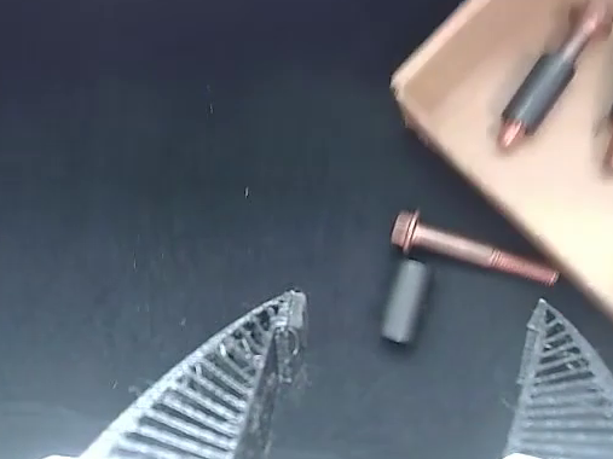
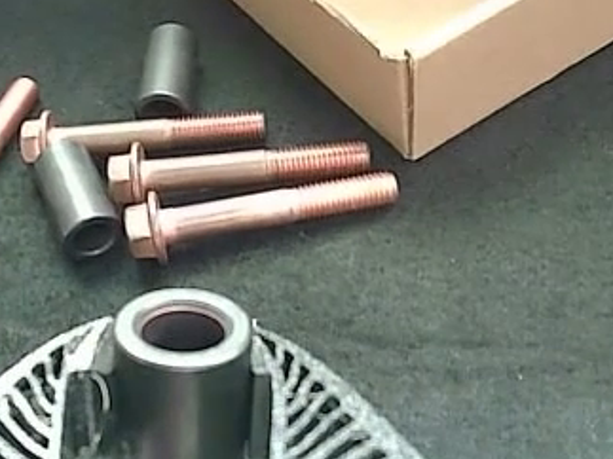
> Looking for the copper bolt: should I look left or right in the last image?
left
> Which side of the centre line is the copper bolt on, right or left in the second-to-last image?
right
